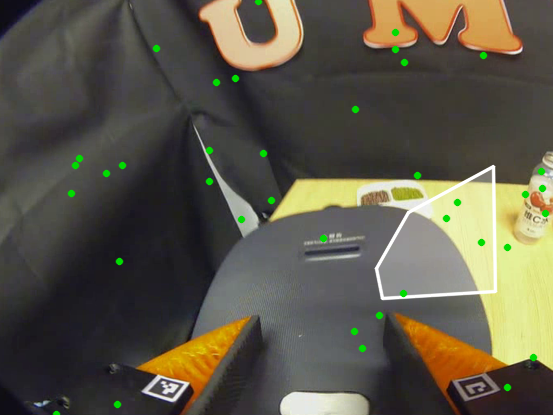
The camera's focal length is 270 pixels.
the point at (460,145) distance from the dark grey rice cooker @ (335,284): 52 cm
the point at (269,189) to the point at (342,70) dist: 61 cm
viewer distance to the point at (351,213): 25 cm
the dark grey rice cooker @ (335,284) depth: 18 cm
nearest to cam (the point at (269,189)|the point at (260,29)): the point at (260,29)
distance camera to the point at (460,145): 47 cm
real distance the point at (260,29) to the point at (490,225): 72 cm
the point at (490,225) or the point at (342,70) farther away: the point at (342,70)
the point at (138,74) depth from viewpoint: 64 cm
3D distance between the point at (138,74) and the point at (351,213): 81 cm
